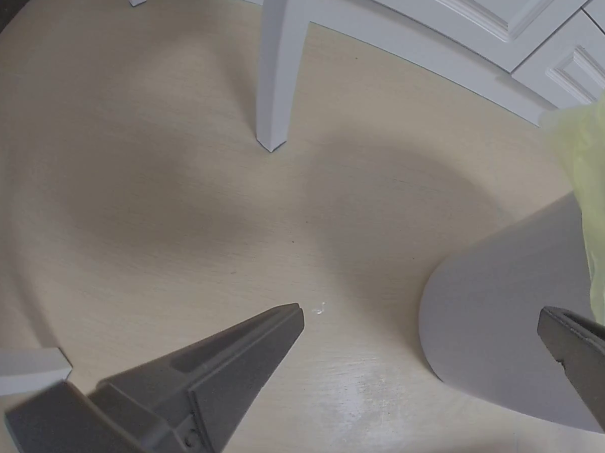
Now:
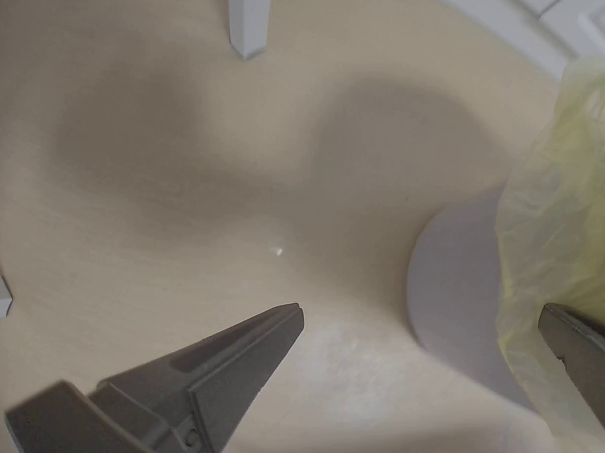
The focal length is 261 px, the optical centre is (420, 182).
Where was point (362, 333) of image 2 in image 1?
[388, 370]
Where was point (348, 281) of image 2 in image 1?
[374, 329]
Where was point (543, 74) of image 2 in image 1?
[521, 121]
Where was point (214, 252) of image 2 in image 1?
hidden
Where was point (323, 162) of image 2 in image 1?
[343, 236]
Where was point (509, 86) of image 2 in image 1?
[490, 141]
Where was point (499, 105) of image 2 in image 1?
[482, 162]
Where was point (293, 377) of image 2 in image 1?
[336, 410]
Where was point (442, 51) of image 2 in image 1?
[429, 121]
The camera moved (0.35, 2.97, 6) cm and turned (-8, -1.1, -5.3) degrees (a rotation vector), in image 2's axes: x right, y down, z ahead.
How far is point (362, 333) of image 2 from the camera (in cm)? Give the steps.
In image 1: (388, 370)
Lens distortion: too large to triangulate
Estimated depth: about 19.3 cm
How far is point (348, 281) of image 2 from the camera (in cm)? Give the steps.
In image 1: (374, 329)
Lens distortion: too large to triangulate
Estimated depth: about 20.1 cm
